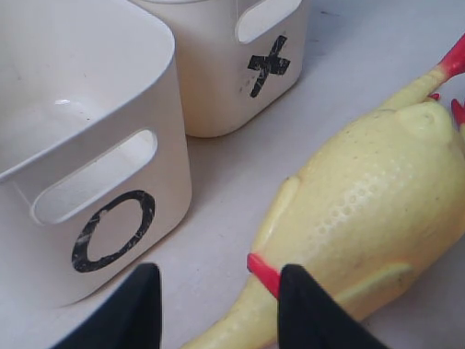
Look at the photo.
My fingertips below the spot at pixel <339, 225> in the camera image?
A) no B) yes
B
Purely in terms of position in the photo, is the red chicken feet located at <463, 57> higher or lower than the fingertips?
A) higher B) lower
A
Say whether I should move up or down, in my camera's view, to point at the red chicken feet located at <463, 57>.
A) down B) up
B
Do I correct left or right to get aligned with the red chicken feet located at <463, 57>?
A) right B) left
A
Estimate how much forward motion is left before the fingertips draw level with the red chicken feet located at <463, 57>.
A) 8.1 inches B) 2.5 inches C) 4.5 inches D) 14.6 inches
A
